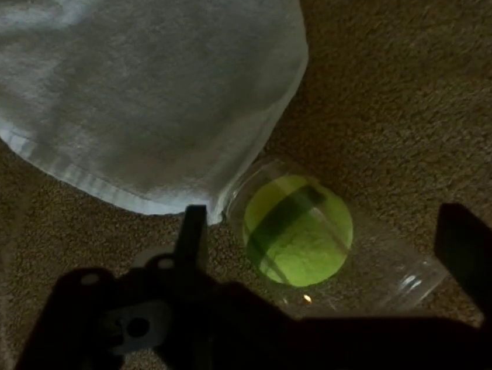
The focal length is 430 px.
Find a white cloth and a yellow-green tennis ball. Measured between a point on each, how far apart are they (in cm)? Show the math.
White cloth: pixel (122, 52), depth ≈ 33.0 cm
Yellow-green tennis ball: pixel (296, 215), depth ≈ 22.7 cm
Offset in the image plane ≈ 16.5 cm
Depth offset = 33.0 - 22.7 = 10.3 cm
Straight-line distance = √(offset in the image plane² + depth offset²) = √(16.5² + 10.3²) = 19.5 cm
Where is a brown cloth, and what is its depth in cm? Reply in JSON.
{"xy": [452, 108], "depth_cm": 26.8}
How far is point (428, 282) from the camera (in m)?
0.259
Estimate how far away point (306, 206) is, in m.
0.229
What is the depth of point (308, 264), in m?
0.231
